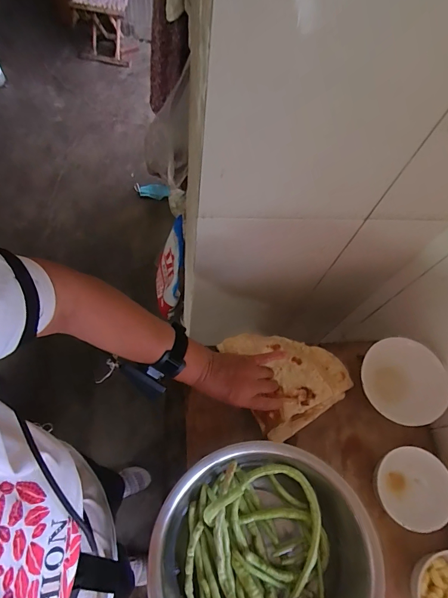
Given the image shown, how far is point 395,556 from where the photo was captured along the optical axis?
18.01 inches

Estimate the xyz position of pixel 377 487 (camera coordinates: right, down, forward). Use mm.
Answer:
(224, 280, 481)

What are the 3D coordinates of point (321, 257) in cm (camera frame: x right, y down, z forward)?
(16.8, -6.5, 63.1)

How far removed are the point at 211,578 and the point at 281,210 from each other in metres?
0.50

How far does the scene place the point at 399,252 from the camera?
61.9cm

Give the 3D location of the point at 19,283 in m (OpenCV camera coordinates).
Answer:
(-0.181, -0.011, 0.297)

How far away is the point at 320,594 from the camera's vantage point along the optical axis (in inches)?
16.31

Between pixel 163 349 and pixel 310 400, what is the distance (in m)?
0.25

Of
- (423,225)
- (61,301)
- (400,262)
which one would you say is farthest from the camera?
(400,262)

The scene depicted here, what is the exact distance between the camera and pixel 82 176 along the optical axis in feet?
5.49

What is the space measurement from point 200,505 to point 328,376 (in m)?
0.28

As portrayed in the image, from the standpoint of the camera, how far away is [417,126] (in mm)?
405

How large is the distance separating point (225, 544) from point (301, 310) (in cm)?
50.2

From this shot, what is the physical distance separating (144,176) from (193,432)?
1.37m

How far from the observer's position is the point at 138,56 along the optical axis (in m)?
1.89

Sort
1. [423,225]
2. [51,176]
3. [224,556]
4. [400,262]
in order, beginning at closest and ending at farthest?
[224,556] → [423,225] → [400,262] → [51,176]

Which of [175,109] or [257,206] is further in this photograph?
[175,109]

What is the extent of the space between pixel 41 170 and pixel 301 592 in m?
1.83

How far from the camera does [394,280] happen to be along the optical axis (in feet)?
2.20

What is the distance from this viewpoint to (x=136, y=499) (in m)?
1.11

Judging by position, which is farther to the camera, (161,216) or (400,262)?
(161,216)

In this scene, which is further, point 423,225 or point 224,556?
point 423,225

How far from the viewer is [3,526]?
22.3 cm
